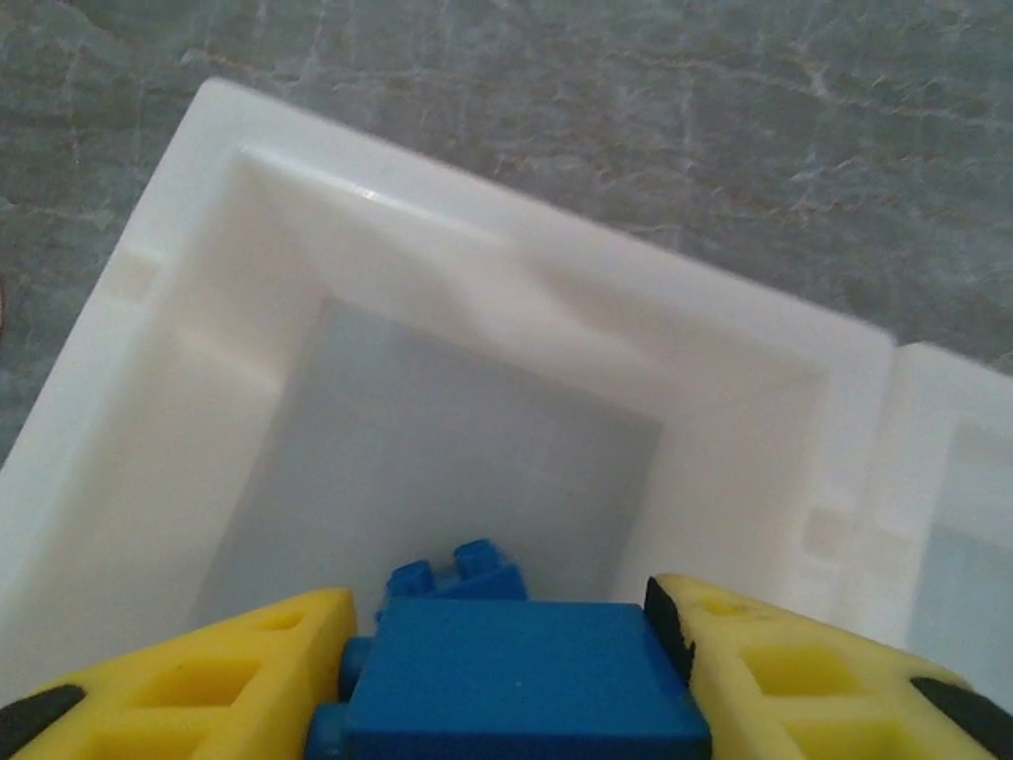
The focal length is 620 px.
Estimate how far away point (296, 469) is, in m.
0.16
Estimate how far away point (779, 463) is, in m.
0.10
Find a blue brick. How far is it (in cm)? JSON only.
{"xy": [523, 681], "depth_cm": 7.0}
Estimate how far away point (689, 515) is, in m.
0.13
